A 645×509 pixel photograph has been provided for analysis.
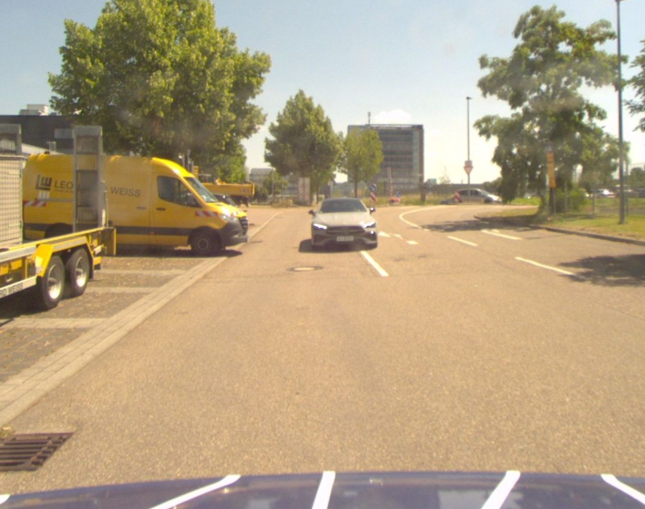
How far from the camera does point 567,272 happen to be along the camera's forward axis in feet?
34.4

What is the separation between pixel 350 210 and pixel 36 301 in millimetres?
11649

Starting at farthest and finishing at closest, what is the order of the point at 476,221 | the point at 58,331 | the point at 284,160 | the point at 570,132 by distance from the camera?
the point at 284,160
the point at 476,221
the point at 570,132
the point at 58,331

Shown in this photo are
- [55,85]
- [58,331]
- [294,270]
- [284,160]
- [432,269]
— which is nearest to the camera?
[58,331]

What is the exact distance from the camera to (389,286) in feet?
32.2

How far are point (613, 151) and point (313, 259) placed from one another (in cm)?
1408

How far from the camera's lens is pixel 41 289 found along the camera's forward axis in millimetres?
7284

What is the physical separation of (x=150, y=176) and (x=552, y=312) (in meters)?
10.4

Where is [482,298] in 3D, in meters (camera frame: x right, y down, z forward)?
(2.47, 0.65, 8.47)

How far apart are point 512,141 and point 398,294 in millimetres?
16292

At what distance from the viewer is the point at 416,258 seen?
13.4 metres

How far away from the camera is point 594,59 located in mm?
20091

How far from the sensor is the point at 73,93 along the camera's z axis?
1569 centimetres

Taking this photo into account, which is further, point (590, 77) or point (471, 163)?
point (471, 163)

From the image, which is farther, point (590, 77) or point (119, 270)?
point (590, 77)

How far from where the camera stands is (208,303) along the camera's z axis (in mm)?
8869

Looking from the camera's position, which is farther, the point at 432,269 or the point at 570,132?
the point at 570,132

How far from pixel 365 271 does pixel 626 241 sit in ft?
23.7

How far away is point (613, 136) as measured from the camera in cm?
2072

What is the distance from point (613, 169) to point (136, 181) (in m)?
17.9

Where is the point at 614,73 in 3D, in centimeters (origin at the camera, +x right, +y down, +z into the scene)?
(1225, -761, 2195)

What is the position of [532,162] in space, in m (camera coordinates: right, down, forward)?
(8.48, -3.75, 21.54)

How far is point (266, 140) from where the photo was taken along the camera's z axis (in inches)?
1963
